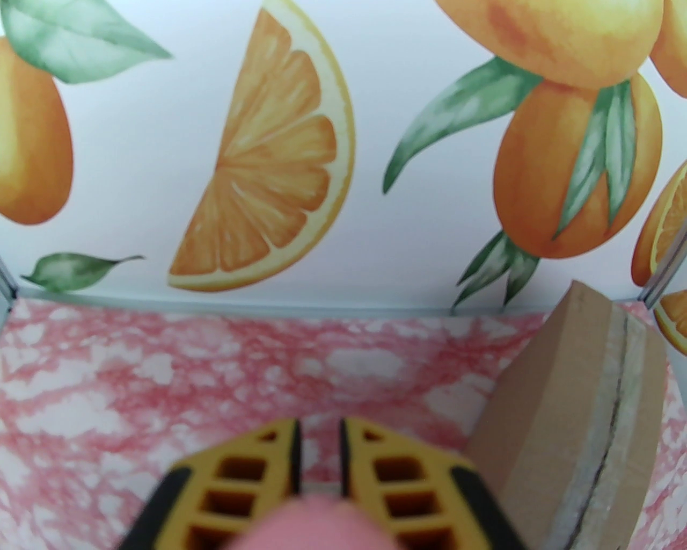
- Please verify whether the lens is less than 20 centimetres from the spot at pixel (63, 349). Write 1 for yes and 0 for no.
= 0
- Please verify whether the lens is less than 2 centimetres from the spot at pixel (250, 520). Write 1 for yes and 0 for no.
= 0
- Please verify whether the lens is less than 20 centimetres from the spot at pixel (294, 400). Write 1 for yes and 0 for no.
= 0
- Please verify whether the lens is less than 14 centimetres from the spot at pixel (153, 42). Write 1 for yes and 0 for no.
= 0
